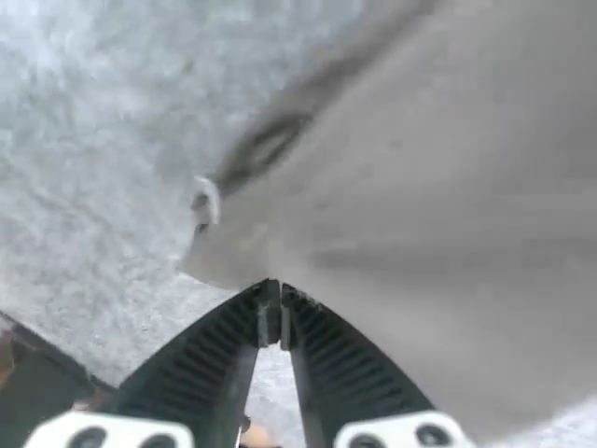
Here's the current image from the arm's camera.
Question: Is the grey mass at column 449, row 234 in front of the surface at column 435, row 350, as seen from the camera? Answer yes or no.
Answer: yes

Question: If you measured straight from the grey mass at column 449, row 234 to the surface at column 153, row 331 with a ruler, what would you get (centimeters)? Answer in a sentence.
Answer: In the real scene, the grey mass at column 449, row 234 and the surface at column 153, row 331 are separated by 14.4 cm, point to point.

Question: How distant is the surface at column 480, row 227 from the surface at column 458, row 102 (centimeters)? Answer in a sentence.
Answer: The distance separating the surface at column 458, row 102 and the surface at column 480, row 227 is roughly 4.3 cm.

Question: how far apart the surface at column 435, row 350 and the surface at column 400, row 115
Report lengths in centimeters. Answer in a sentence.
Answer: The surface at column 435, row 350 and the surface at column 400, row 115 sit about 10.9 cm from each other.

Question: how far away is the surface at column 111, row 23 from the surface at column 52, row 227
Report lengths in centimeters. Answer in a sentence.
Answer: A straight line from the surface at column 52, row 227 to the surface at column 111, row 23 would be 8.8 cm long.

